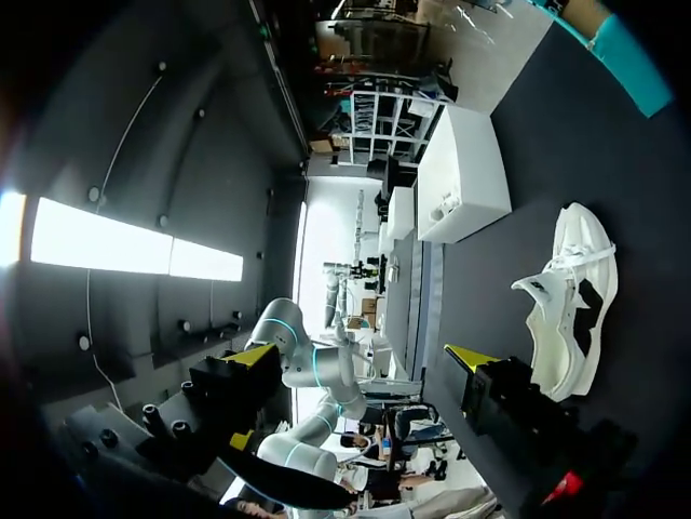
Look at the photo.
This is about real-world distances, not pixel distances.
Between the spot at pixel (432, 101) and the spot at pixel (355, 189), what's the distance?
2.80 metres
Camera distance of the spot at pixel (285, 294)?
4.82 metres
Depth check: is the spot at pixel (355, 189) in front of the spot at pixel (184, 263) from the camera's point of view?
no
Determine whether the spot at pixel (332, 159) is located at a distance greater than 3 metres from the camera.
yes
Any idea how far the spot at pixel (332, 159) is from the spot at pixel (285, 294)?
3.34 metres
